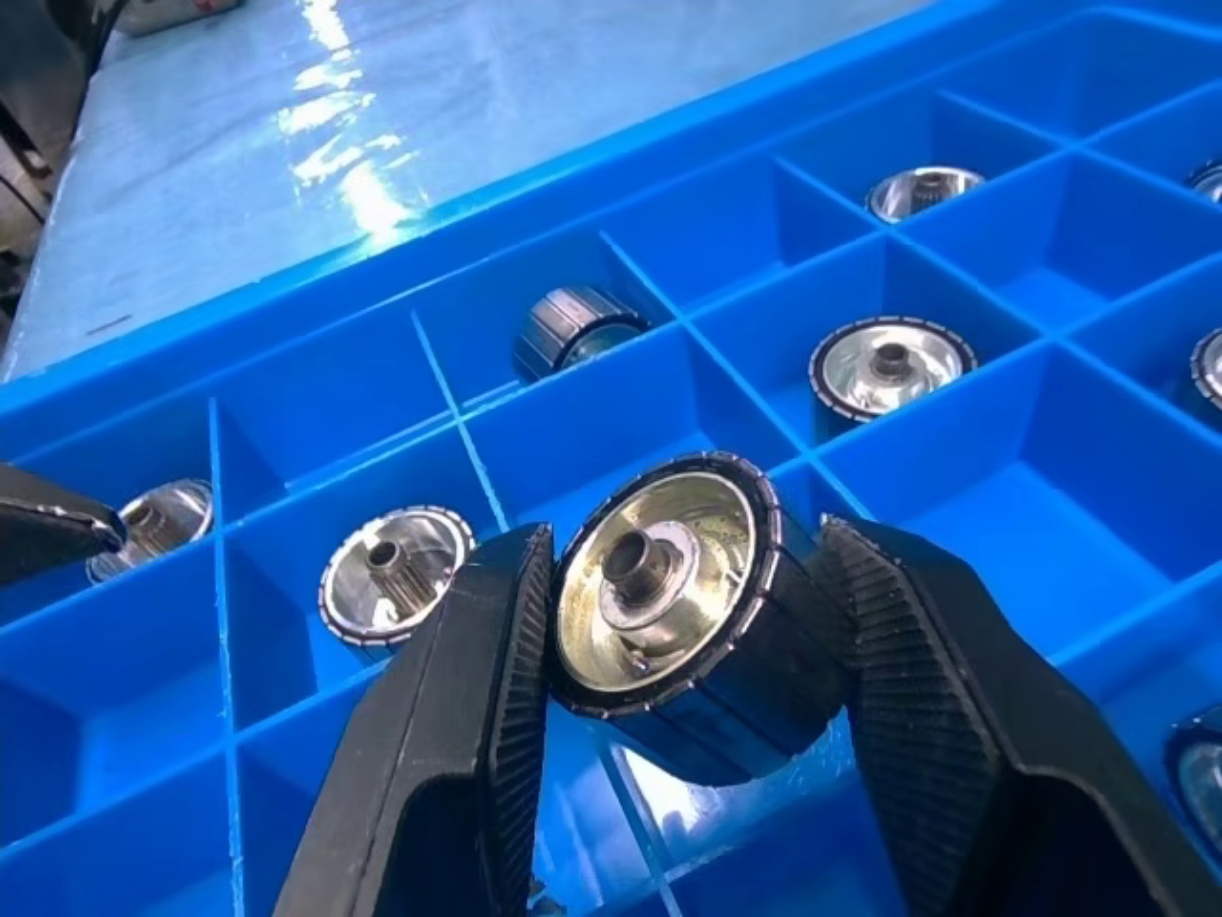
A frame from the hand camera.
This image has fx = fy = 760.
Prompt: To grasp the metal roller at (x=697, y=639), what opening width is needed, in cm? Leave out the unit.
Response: 3.1

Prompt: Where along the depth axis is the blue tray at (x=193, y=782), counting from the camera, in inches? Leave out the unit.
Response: 5.1

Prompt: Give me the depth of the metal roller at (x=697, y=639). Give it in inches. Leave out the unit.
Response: 3.1

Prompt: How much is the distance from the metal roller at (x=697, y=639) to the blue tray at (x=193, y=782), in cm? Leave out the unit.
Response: 10.2

